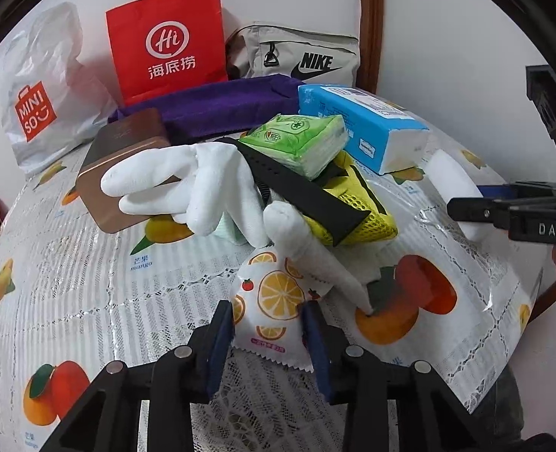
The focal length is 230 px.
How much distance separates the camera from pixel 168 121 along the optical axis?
9.18 inches

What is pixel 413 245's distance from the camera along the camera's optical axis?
158mm

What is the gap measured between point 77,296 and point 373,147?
288mm

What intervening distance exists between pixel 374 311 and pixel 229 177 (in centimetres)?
11.3

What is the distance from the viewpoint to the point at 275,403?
8.6 centimetres

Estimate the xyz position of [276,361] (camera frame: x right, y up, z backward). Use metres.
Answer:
(0.000, -0.067, -0.102)

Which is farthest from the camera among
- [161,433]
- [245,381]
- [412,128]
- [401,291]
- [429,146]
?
[429,146]

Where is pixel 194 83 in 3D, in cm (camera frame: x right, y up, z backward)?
(-16.6, 30.0, -39.5)

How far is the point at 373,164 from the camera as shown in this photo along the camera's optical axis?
0.22 metres

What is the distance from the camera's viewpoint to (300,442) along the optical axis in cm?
7.2

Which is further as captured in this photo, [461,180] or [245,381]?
[461,180]

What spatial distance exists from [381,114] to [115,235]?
27.4cm

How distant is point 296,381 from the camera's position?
0.10m

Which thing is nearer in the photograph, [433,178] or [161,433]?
[161,433]

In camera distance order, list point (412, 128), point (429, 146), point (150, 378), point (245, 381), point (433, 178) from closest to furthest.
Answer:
1. point (150, 378)
2. point (245, 381)
3. point (433, 178)
4. point (412, 128)
5. point (429, 146)

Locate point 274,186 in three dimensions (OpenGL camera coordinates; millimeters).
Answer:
(-2, 24, -139)

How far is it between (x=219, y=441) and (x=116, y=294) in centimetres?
11.0

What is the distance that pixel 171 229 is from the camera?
0.540 feet

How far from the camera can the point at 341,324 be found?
11.7 centimetres

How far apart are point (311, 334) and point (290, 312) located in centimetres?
1.7

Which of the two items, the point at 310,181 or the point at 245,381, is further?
the point at 310,181

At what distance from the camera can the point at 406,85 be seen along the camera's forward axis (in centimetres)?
55.5

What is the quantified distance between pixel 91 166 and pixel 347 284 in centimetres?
18.7
